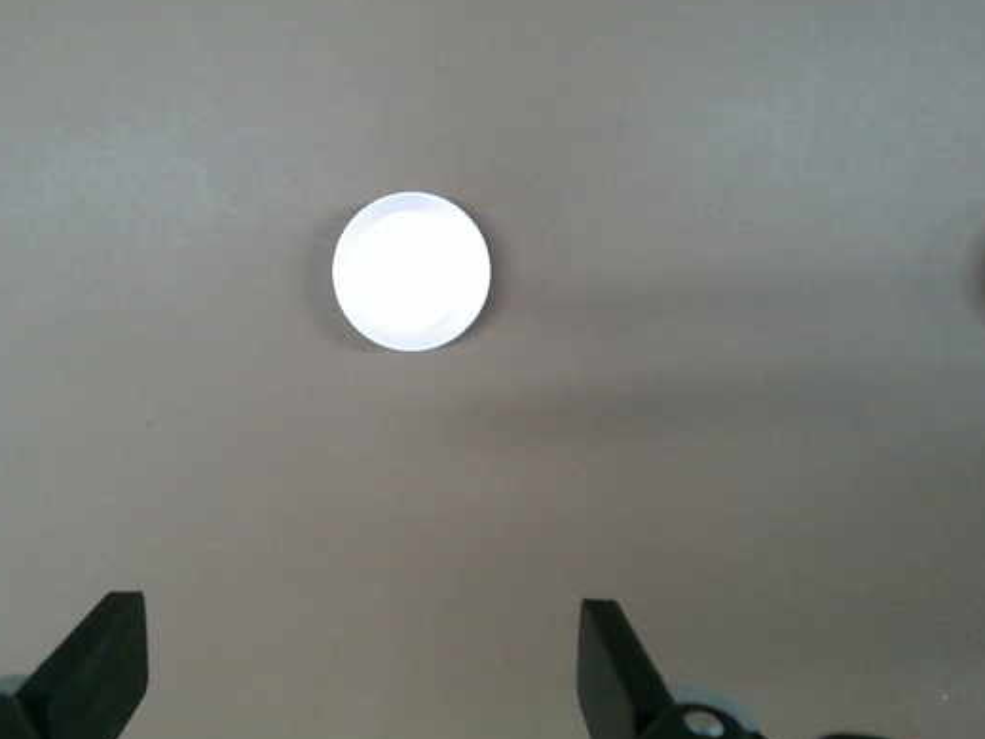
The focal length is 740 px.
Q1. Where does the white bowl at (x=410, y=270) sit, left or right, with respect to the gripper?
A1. right

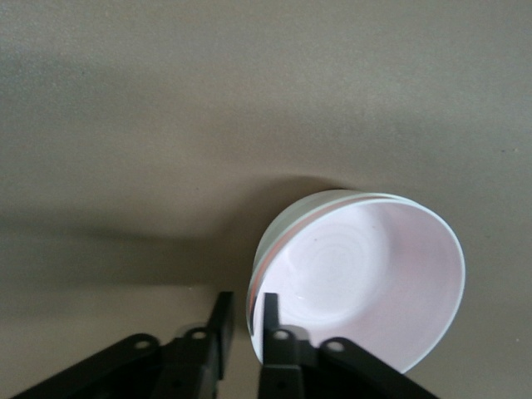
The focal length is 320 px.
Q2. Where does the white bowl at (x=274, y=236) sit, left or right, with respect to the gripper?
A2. right

